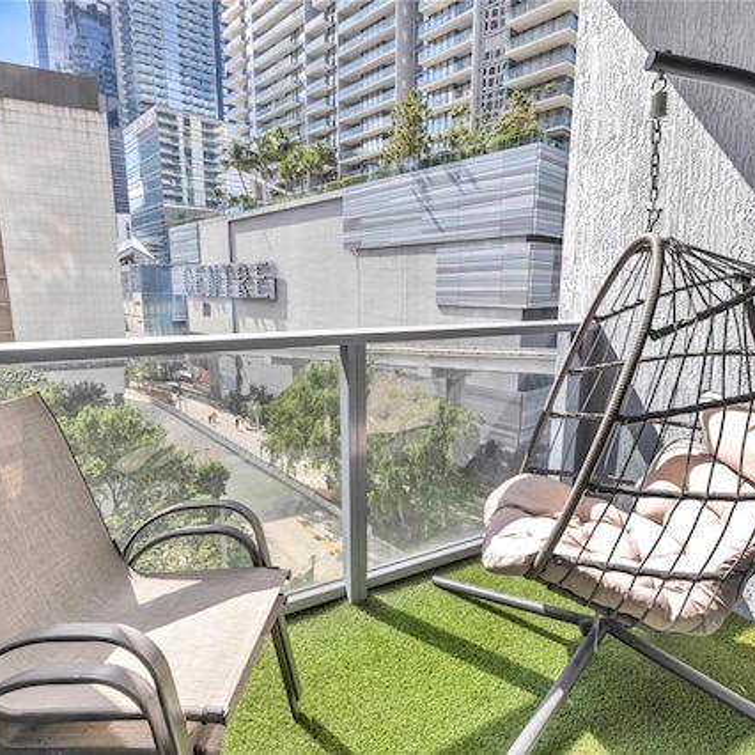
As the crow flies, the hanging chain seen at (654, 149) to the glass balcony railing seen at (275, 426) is 1.36 meters.
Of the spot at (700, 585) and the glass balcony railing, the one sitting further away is the glass balcony railing.
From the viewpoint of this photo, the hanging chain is 1.69 meters away.
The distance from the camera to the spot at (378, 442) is 2.05 meters.
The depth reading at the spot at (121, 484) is 1.68 meters.
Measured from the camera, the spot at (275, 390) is 1.88 meters away.
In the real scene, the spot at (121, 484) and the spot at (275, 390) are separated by 0.51 meters, point to point.
